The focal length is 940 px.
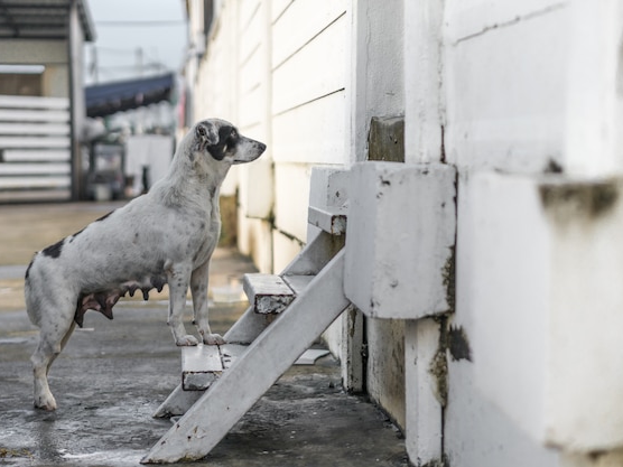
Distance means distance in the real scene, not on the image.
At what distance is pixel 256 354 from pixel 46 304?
49.3 inches

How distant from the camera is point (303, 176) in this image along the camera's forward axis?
21.7ft

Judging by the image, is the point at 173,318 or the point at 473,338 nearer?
the point at 473,338

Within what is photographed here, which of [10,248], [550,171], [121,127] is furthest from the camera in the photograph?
[121,127]

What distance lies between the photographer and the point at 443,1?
3148mm

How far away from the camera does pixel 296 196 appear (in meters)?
6.92

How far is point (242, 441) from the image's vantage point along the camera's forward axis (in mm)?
3722

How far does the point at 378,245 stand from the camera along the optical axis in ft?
9.69

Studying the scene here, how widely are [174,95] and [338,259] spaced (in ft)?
105

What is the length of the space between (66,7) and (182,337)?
22.7 m

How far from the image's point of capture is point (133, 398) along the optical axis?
175 inches

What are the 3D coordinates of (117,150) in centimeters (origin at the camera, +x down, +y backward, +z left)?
(-285, -3207, 667)

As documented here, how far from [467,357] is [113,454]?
146cm

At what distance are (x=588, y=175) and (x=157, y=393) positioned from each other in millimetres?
2868

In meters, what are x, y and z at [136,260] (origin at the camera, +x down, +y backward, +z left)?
(0.12, -4.10, 0.77)

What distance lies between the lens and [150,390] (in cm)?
461

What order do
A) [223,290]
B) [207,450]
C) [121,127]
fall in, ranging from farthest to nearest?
[121,127] > [223,290] > [207,450]

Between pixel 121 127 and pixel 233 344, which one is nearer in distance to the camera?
pixel 233 344

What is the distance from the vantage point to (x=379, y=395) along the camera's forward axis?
13.8ft

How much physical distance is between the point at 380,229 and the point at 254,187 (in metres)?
5.72

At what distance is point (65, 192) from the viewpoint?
25258 mm

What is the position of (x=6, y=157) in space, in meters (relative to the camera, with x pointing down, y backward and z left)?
(-1.98, -24.23, 7.93)

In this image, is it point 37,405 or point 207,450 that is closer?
point 207,450
